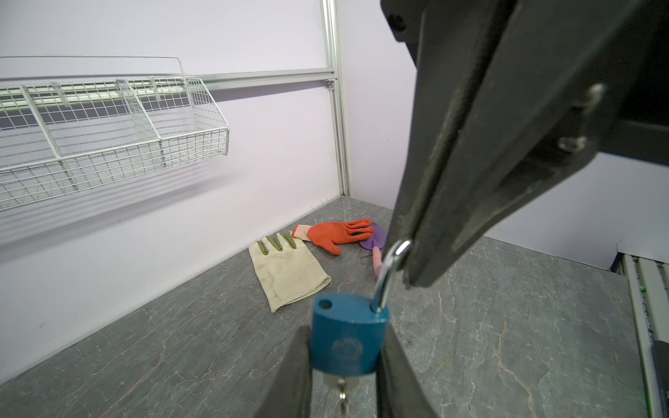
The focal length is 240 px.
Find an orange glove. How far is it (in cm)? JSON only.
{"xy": [326, 234], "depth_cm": 62.0}
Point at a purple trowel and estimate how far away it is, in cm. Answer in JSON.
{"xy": [375, 242], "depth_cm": 57.6}
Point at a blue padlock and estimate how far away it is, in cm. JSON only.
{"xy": [351, 318], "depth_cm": 7.1}
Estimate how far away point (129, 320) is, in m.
0.460
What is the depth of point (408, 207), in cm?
7.1
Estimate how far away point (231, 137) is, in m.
0.596
